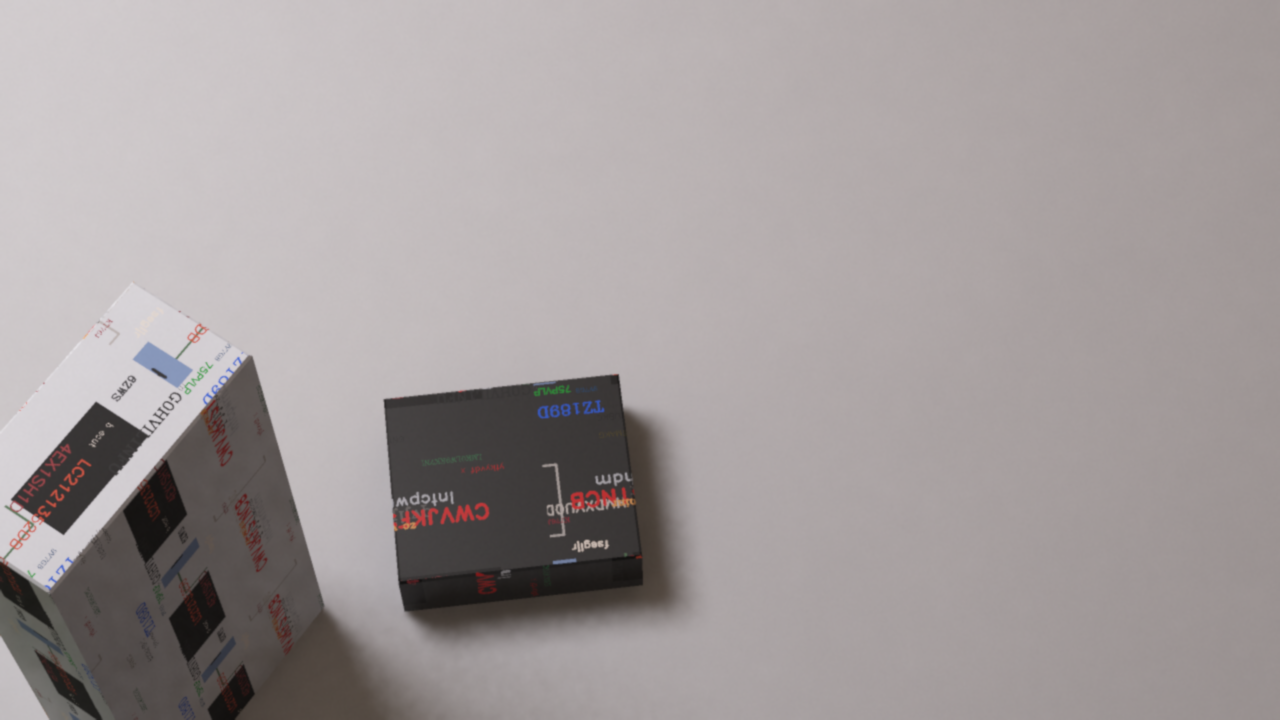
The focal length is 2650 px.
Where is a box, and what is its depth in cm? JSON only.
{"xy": [512, 493], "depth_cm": 84.3}
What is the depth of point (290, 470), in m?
0.87
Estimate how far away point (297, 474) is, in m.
0.87
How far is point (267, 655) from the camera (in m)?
0.83
